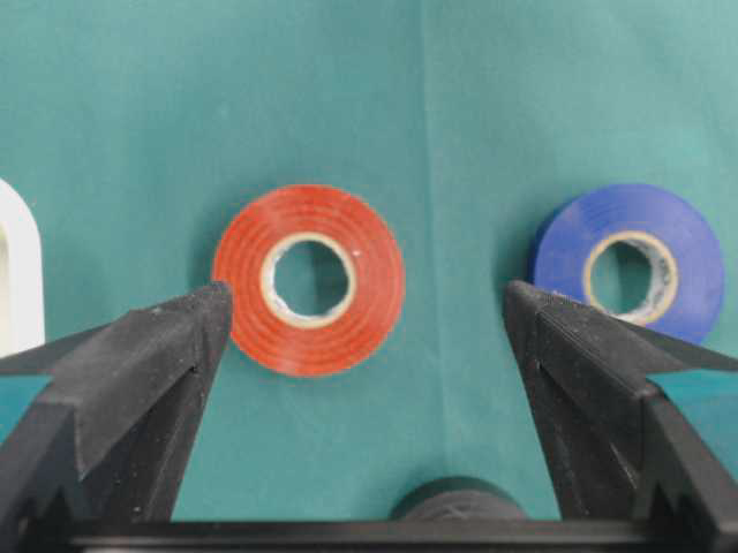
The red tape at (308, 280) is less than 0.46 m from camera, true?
yep

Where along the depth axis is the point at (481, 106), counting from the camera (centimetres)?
about 30.6 cm

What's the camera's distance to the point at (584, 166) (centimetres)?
about 30.7 cm

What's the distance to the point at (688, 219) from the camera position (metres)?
about 0.291 m

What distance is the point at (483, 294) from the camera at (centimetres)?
about 30.7 cm

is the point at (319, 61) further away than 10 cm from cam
yep

